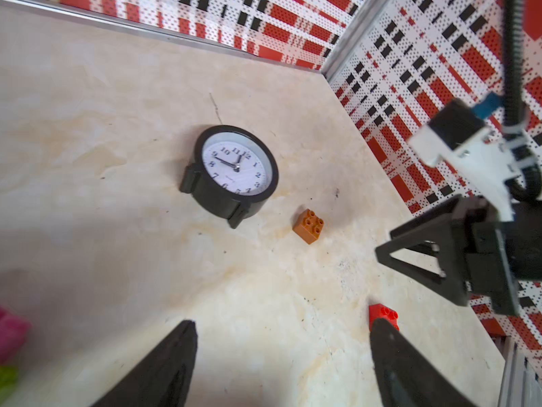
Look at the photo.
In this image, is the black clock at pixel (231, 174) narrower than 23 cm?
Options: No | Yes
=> Yes
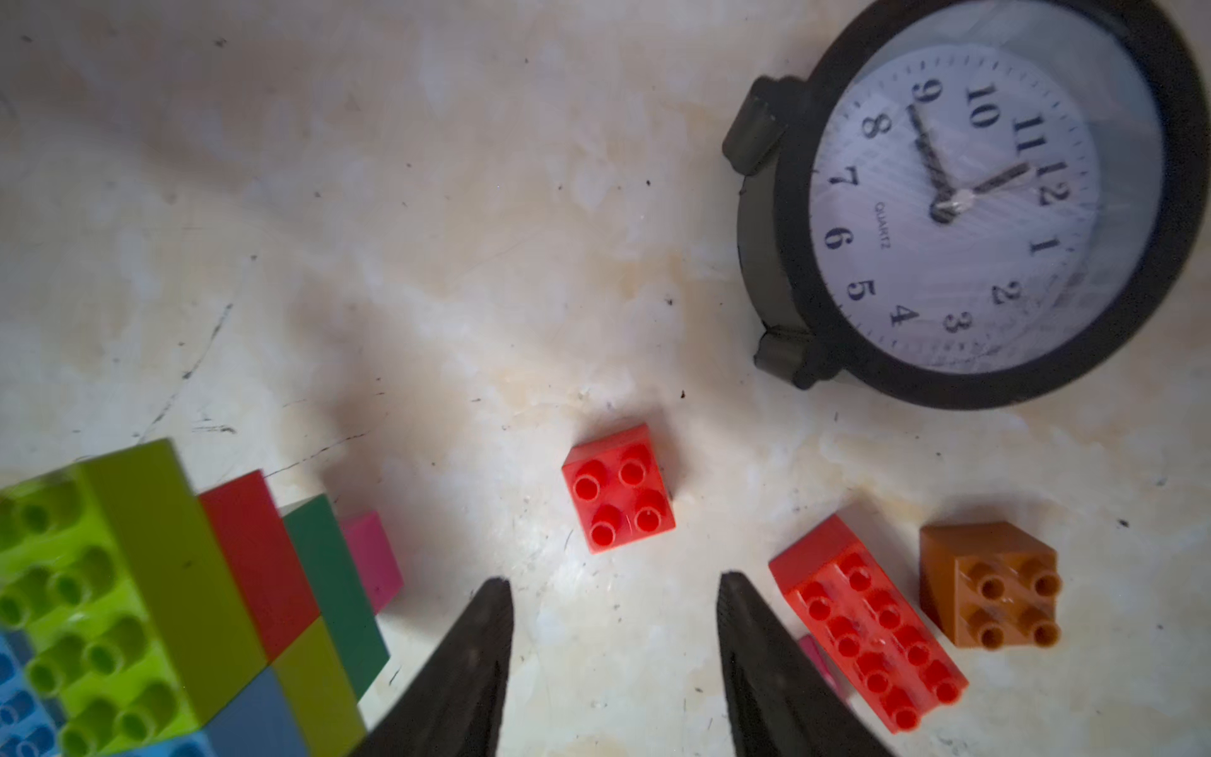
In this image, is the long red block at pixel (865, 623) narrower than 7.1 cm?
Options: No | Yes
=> Yes
